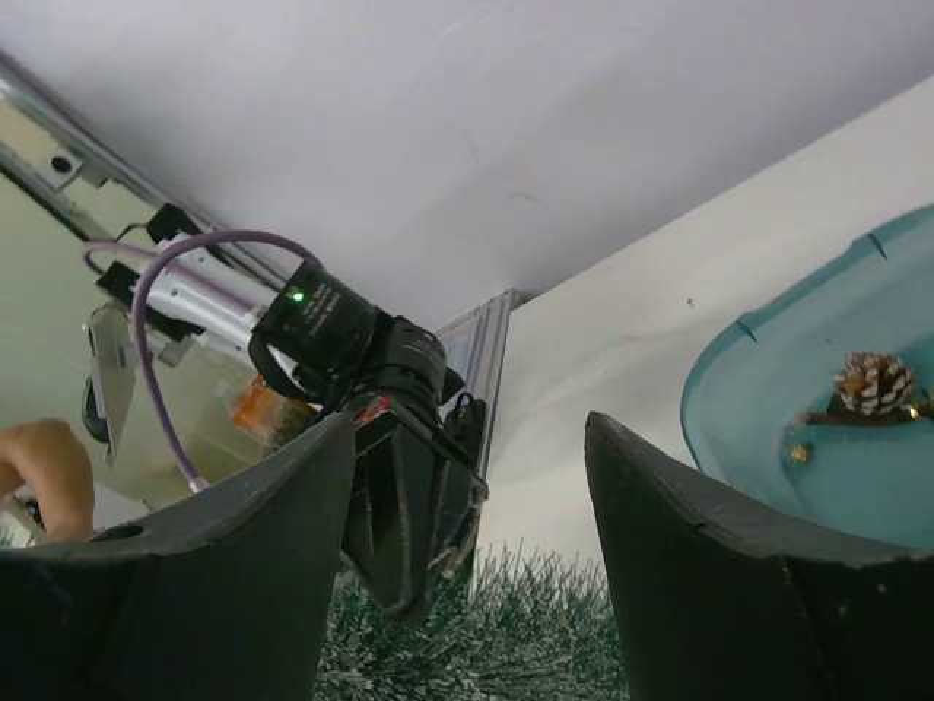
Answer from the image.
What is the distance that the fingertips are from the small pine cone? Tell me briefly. Straight-line range from the fingertips to the small pine cone: 13.5 in.
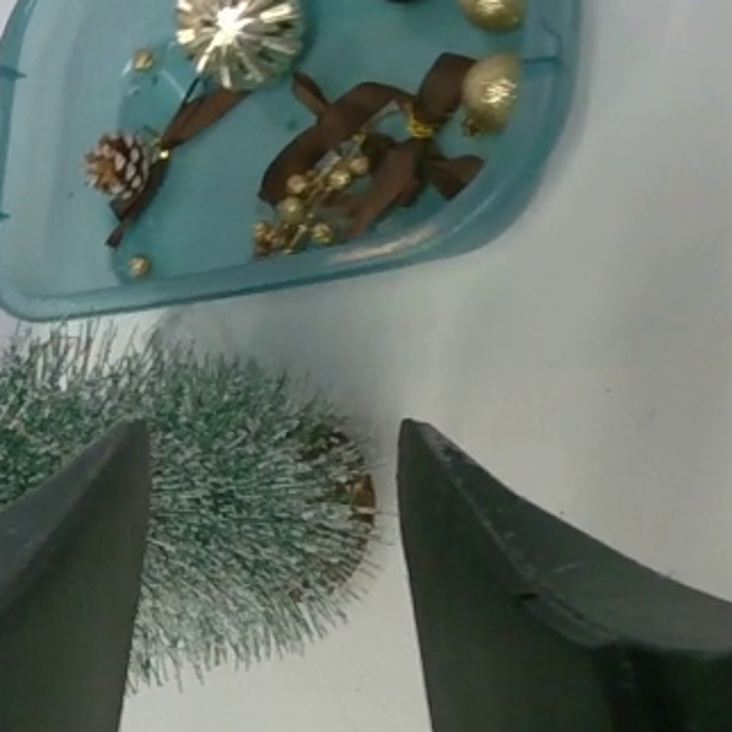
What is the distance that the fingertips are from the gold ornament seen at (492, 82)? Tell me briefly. Straight-line range from the fingertips to the gold ornament seen at (492, 82): 12.5 in.
